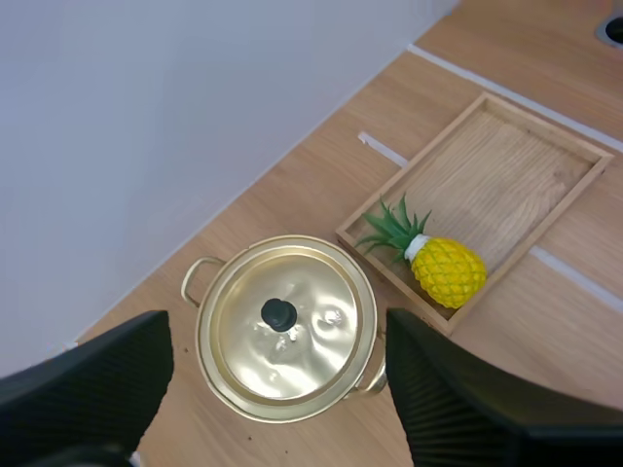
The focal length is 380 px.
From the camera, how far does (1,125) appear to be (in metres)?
0.274

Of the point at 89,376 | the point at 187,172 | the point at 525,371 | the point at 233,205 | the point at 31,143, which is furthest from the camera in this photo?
the point at 233,205

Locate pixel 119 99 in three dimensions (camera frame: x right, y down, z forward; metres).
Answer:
(-0.170, -0.113, 0.321)

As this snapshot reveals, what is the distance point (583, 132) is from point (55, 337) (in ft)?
2.180

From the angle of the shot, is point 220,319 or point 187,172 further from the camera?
point 187,172

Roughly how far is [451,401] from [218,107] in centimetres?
38.8

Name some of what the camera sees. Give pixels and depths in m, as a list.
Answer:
- tray (506,180): 0.427 m

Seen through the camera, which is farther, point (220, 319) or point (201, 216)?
point (201, 216)

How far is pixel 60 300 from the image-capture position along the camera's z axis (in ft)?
1.350

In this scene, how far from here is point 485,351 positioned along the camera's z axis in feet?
1.197

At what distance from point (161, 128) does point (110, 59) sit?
0.264 ft

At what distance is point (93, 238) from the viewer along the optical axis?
1.285ft

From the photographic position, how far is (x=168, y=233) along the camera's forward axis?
46.5 centimetres

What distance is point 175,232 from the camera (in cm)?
47.1

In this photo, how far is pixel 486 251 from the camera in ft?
1.304

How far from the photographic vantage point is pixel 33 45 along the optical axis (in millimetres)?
257

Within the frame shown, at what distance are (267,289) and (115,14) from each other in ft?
0.835

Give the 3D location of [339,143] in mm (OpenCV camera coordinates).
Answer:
(28, -120, 513)
